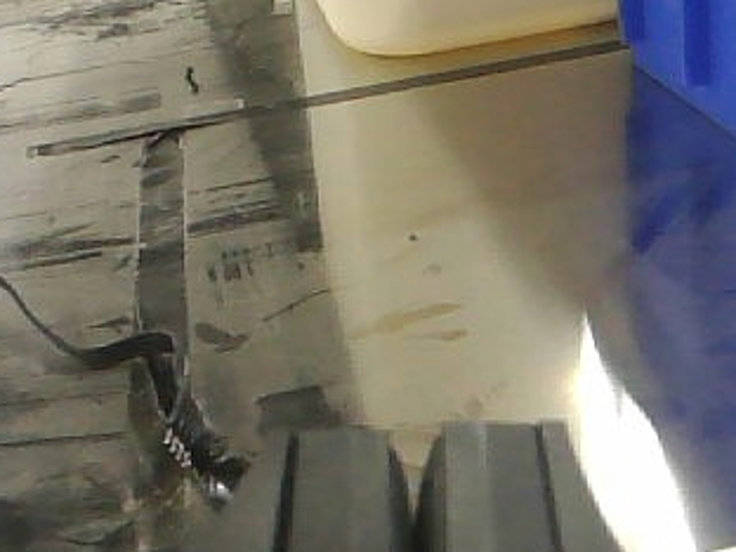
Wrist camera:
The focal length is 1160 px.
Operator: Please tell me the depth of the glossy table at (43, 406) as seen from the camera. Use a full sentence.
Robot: The distance from the camera to the glossy table at (43, 406) comes out to 0.310 meters.
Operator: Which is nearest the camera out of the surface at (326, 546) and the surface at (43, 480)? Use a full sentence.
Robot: Of the two, the surface at (326, 546) and the surface at (43, 480), the one nearest the camera is the surface at (326, 546).
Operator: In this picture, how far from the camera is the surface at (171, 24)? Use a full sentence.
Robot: The camera is separated from the surface at (171, 24) by 0.688 meters.
